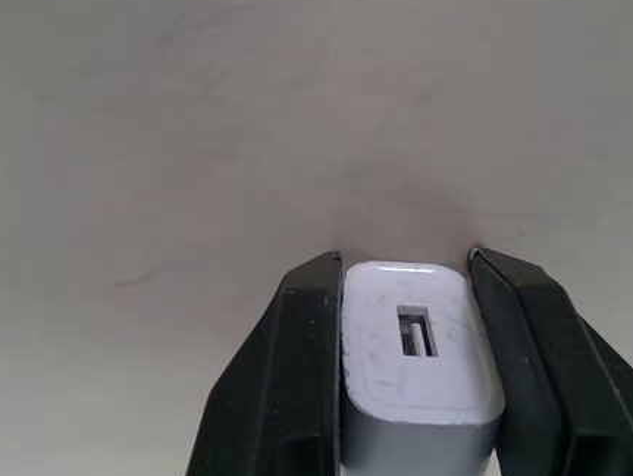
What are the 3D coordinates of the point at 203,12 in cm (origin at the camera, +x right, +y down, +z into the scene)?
(-1.7, -3.3, 8.5)

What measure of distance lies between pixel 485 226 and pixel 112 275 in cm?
7.0

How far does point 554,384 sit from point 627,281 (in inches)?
1.89

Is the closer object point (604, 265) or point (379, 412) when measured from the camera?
point (379, 412)

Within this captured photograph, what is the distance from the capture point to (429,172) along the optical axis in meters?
0.09

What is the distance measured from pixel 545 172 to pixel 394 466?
5.2 centimetres

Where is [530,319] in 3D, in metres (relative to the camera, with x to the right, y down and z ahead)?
(0.029, 0.011, 0.077)

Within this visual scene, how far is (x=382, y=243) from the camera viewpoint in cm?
10.1

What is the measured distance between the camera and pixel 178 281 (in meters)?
0.11

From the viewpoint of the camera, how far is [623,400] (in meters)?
0.06

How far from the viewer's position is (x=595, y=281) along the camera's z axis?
10.2 centimetres

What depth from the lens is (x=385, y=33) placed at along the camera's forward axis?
8.5cm

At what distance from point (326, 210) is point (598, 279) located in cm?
5.1

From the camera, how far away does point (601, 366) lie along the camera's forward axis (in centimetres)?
6.8

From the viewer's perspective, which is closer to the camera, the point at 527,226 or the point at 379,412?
the point at 379,412

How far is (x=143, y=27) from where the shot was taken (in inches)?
3.44

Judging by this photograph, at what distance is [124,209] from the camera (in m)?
0.10

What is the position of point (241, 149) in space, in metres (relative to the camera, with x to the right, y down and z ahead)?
(-0.012, -0.015, 0.096)

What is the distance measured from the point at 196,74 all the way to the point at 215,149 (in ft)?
0.04

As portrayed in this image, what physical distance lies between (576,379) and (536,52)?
48 mm
